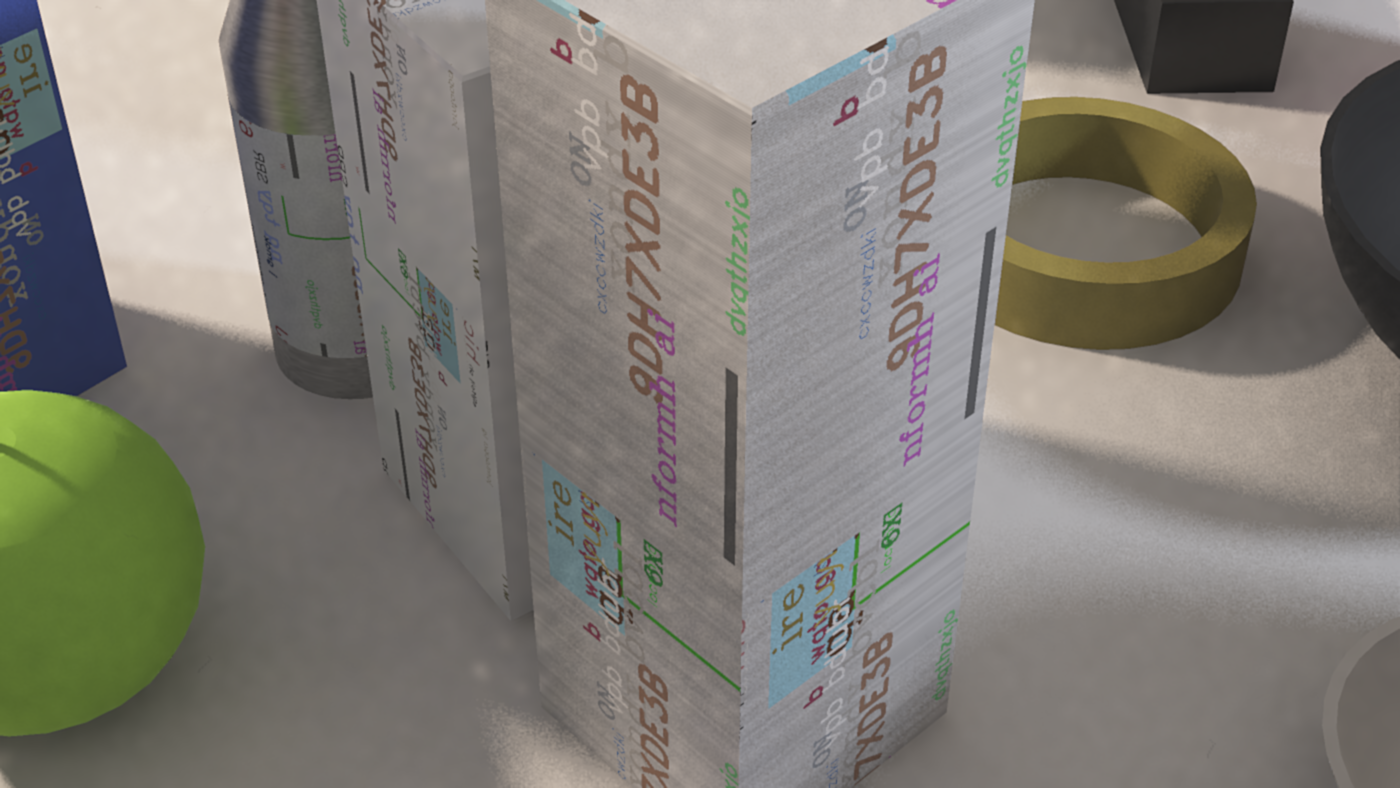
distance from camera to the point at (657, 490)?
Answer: 384 mm
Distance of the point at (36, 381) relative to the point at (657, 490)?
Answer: 236 mm
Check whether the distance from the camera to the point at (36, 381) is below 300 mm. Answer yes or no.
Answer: no
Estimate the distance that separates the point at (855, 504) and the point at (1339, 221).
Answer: 202 mm
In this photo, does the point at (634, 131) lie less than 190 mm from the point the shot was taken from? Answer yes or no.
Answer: no
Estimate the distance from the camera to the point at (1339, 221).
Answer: 524 mm
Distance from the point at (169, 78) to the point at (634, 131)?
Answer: 393 mm
